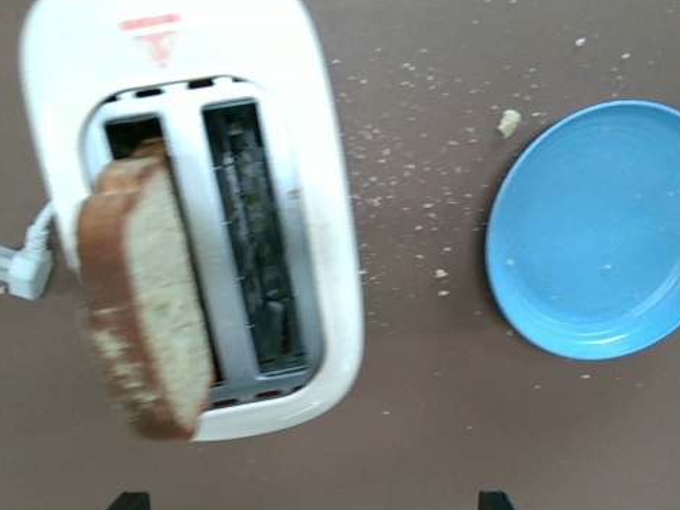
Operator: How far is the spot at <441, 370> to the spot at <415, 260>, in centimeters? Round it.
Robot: 10 centimeters
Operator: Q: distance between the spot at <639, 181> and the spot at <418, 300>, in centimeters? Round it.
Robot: 19 centimeters
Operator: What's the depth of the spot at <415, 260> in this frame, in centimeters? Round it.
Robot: 43 centimeters
